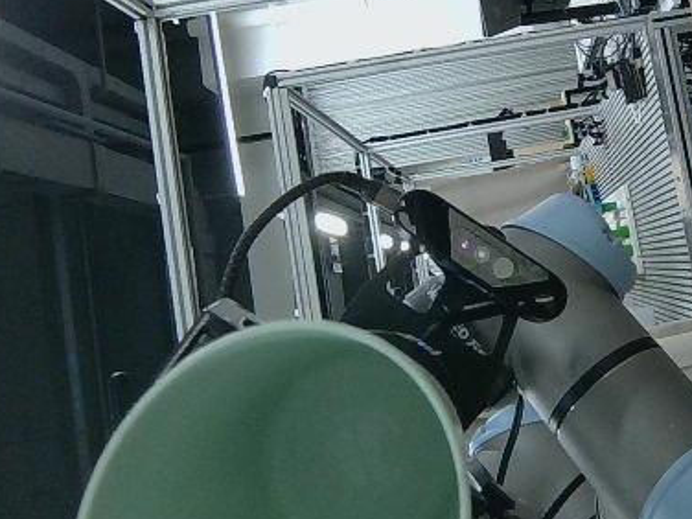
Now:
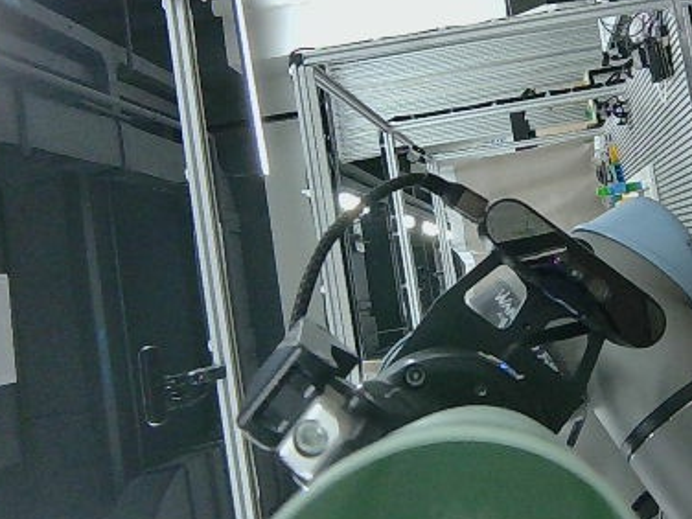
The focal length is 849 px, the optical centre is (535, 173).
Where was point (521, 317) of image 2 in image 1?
moved
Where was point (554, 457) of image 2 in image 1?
moved
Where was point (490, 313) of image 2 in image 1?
moved
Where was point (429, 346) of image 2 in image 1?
moved
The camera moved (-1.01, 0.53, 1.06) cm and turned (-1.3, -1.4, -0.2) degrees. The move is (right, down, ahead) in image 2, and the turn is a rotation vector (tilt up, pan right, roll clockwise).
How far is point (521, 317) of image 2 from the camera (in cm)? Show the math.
Match in image 1: it moved, so can't triangulate
Depth by eye ≈ 35.9 cm
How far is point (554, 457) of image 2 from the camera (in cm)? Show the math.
Match in image 1: it moved, so can't triangulate
Depth by eye ≈ 14.0 cm
